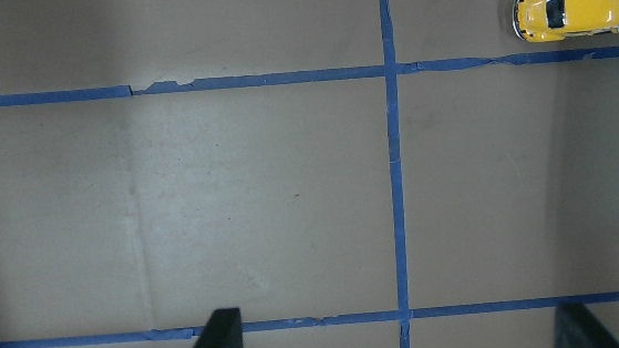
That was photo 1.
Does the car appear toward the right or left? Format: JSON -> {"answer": "right"}
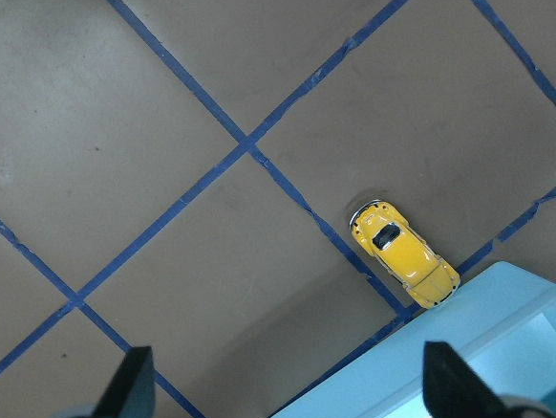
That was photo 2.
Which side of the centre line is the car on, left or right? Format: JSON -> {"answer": "right"}
